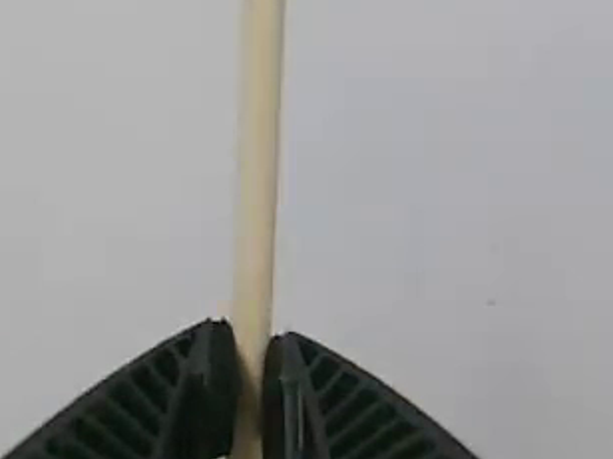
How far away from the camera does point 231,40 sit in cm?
36.7

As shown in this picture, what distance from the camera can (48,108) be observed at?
1.267ft

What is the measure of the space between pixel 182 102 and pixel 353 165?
78 millimetres

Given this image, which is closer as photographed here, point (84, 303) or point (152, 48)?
point (152, 48)

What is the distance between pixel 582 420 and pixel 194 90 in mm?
241

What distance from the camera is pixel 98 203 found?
40.4 cm

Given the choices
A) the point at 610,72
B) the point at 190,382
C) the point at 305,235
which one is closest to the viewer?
the point at 190,382

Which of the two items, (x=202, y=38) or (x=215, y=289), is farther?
(x=215, y=289)

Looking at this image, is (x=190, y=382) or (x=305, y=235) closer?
(x=190, y=382)

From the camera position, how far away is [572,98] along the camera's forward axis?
368 mm

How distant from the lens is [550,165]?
381 mm

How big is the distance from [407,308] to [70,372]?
0.545ft

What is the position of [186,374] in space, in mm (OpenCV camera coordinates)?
(-15, 18, 114)

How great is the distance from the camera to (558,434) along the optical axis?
43.9cm

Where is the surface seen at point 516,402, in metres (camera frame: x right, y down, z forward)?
(0.100, 0.082, 0.433)

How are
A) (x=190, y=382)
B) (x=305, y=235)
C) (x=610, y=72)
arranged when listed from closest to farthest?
(x=190, y=382), (x=610, y=72), (x=305, y=235)

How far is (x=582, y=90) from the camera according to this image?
36.6 centimetres

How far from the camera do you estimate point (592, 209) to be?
1.276 feet

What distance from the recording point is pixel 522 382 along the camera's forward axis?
0.428 m

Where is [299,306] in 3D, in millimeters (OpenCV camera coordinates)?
(-3, 36, 419)

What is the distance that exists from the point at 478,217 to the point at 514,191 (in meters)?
0.019

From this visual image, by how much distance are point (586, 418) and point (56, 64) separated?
293mm

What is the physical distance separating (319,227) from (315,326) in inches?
2.03
